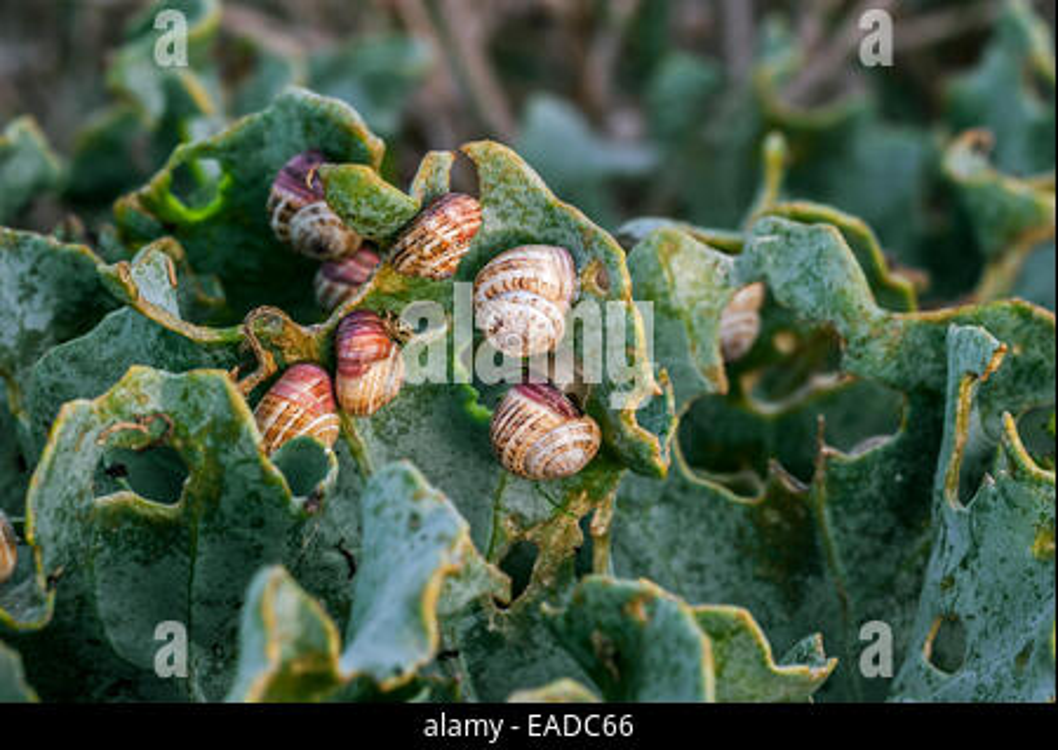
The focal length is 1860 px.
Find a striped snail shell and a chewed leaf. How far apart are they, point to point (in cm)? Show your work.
Striped snail shell: pixel (309, 212), depth ≈ 29.0 cm
Chewed leaf: pixel (158, 532), depth ≈ 27.0 cm
Offset in the image plane ≈ 5.2 cm
Depth offset = 29.0 - 27.0 = 2.0 cm
Total distance = sqrt(offset in the image plane^2 + depth offset^2) = sqrt(5.2^2 + 2.0^2) = 5.6 cm
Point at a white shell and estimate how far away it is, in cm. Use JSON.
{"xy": [525, 299], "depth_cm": 26.7}
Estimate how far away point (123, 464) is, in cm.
28.1
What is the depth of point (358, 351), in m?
0.27
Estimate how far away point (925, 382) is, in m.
0.30
